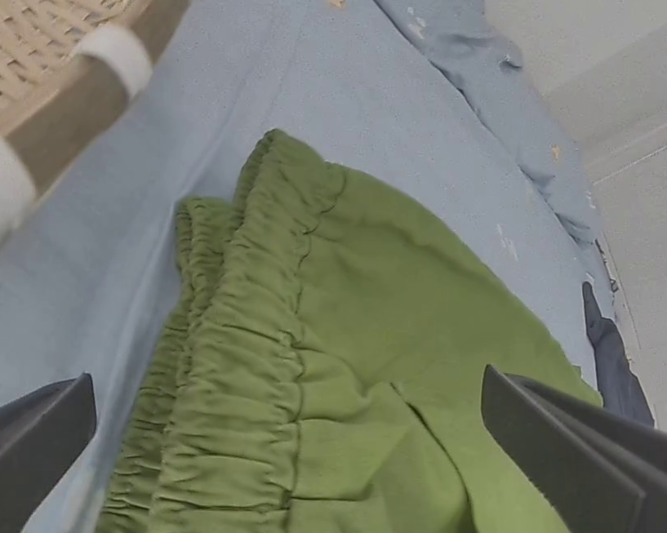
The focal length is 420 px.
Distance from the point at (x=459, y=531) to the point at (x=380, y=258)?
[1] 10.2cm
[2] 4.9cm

1

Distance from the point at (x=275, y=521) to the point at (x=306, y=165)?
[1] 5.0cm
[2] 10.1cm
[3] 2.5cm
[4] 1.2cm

2

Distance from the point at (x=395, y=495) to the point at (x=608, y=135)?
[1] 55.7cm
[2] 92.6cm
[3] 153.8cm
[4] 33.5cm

3

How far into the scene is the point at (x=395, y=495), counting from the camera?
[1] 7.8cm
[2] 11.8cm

2

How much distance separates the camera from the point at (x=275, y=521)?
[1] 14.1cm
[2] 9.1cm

2

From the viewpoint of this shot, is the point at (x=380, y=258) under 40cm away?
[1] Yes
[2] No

1

